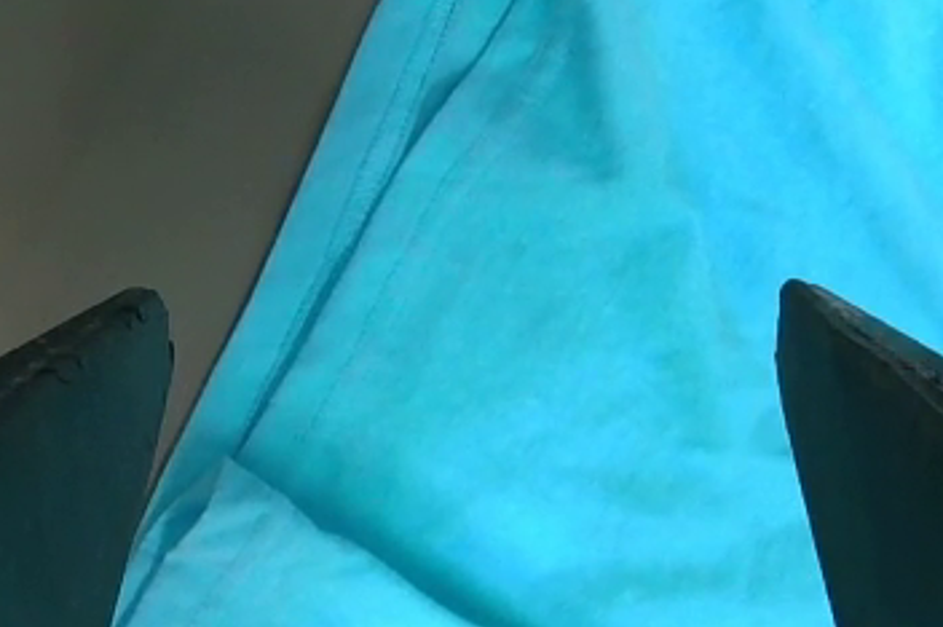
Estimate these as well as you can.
teleop check: sideways distance from claw to the turquoise cloth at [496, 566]? Reply in plain English.
Answer:
Roughly 8 mm to the right for the turquoise cloth.
By how much should the gripper move forward to bring its tips level with the turquoise cloth? Reply in plain English.
Answer:
I'd say 10 mm.
